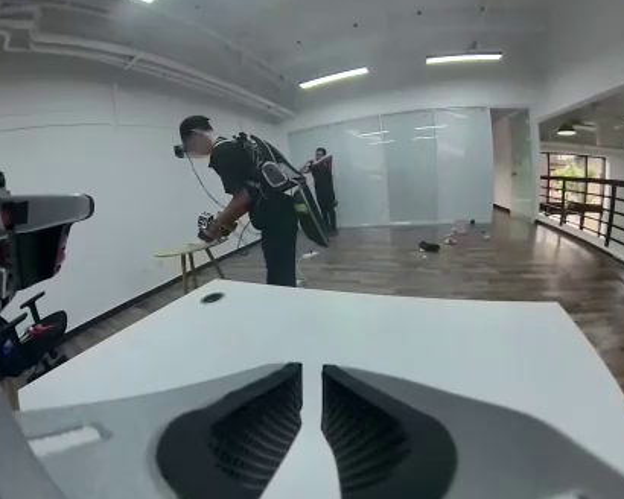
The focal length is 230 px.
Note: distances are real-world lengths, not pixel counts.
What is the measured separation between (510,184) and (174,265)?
6295 millimetres

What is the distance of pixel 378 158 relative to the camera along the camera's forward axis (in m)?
4.250

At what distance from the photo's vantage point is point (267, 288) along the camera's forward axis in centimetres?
58.8

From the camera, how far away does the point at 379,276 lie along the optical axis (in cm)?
228.2

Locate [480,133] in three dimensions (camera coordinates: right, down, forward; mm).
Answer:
(2997, -2114, 3389)

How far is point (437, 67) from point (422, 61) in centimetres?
29.9

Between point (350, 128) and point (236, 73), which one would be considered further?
point (350, 128)

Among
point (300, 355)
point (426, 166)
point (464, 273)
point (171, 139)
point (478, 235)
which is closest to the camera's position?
point (300, 355)

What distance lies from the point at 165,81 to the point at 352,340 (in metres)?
3.585

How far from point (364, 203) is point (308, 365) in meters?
4.547

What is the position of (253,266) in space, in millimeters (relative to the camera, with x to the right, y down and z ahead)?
(-789, 234, 3057)

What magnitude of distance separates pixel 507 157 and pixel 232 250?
5.804 meters

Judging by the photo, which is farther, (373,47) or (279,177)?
(373,47)

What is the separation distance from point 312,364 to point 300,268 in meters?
2.495

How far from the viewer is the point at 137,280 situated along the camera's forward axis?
2244mm

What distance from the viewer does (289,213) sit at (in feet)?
4.151

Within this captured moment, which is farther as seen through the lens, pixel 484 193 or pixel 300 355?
pixel 484 193

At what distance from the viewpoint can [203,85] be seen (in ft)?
8.206

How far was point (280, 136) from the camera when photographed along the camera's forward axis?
4.785 meters

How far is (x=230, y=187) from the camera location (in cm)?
115.7

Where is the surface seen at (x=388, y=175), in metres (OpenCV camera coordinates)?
(1.477, -1.430, 4.258)

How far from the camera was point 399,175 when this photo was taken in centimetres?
418.0

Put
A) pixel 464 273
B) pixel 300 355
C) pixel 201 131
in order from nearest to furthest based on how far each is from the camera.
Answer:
pixel 300 355
pixel 201 131
pixel 464 273
